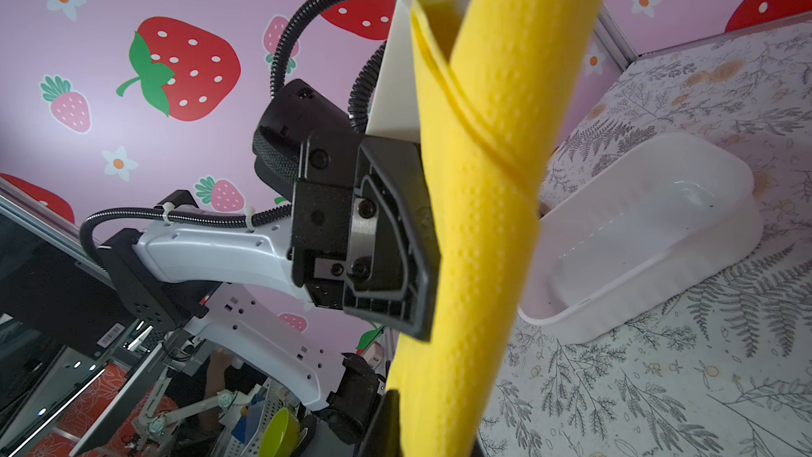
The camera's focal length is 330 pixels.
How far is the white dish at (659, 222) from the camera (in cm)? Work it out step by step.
Real span ≈ 16.4 cm
Opposite edges: (598, 174), (666, 299)
Span in the image = √((666 - 598)² + (299 - 174)²) = 142 px
Distance = focal length × real span / span in the image = 330 × 16.4 / 142 = 38.1 cm
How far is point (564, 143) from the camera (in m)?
0.683
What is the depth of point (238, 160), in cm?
66.5
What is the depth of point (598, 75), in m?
0.732
